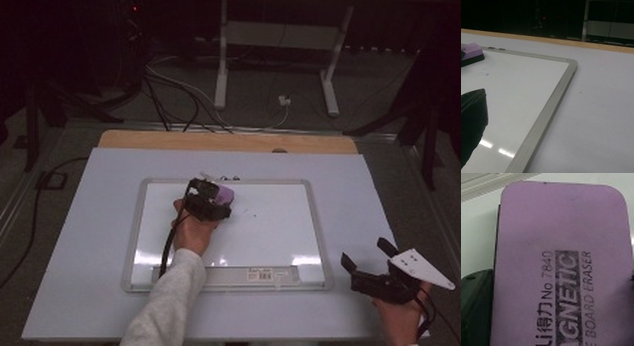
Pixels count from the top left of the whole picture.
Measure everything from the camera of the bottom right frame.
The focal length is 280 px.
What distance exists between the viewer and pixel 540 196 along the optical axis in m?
0.10

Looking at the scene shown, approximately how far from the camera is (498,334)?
7.9cm

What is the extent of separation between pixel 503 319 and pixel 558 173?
99 mm

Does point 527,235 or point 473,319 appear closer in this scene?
point 473,319

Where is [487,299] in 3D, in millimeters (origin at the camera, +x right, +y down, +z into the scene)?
(-17, 12, 81)

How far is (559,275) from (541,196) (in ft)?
0.10

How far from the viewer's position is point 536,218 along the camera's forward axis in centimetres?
9.7

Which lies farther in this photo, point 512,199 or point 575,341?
point 512,199

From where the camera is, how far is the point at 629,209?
14.9 centimetres

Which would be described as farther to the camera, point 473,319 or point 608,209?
point 608,209

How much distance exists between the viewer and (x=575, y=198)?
0.10 meters

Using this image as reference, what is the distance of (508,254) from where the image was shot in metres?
0.09

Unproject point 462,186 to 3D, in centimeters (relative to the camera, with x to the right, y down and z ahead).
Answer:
(-4.3, -3.7, 14.7)

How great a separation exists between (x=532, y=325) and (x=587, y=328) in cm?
1.6

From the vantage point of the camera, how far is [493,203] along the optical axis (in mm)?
145

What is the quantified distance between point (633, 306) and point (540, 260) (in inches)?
1.25

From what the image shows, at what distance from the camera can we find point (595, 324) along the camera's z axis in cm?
8.2

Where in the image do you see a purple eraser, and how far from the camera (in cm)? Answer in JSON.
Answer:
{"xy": [563, 315], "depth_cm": 8.3}
